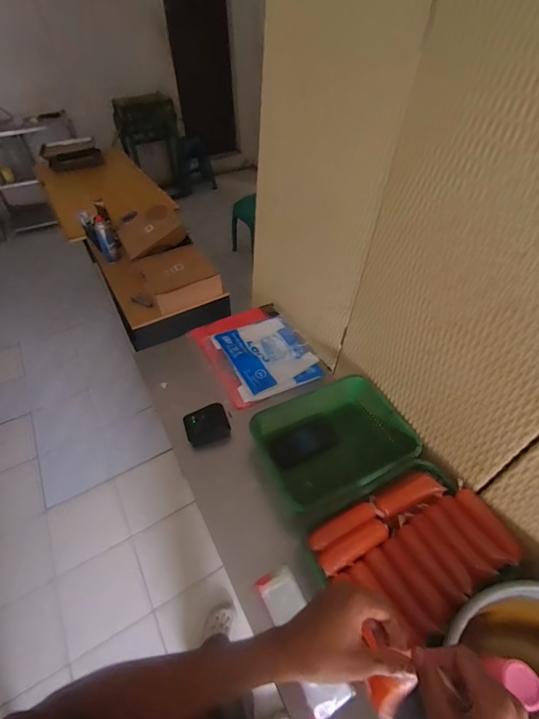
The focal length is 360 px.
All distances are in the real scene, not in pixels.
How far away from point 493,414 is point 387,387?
292 mm

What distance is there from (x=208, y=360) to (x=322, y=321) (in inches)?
14.82

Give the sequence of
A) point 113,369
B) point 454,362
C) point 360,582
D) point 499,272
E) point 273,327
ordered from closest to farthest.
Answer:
point 499,272
point 360,582
point 454,362
point 273,327
point 113,369

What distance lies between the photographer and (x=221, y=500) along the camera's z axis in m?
0.844

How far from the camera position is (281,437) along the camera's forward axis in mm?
902

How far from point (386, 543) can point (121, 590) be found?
121.6 cm

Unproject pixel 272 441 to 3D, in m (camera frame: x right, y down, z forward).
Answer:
(0.006, 0.205, 0.897)

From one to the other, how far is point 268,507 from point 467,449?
0.448m

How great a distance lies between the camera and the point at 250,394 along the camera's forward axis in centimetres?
100.4

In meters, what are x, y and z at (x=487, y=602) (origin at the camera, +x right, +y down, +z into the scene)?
(0.335, 0.374, 0.550)

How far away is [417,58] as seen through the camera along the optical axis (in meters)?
0.603

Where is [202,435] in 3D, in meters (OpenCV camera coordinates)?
(-0.171, 0.194, 0.905)

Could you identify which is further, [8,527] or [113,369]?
[113,369]

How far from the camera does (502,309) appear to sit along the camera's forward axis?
0.575 m

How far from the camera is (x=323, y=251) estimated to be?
39.99 inches

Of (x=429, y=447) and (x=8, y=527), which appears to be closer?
(x=429, y=447)

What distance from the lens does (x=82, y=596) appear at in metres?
1.398

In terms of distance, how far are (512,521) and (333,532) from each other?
34.0 cm

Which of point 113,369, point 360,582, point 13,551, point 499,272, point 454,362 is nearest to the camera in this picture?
point 499,272

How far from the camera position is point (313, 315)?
1170mm

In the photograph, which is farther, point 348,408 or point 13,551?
point 13,551

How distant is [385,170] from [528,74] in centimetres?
29.7

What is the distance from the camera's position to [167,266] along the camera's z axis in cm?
142.1
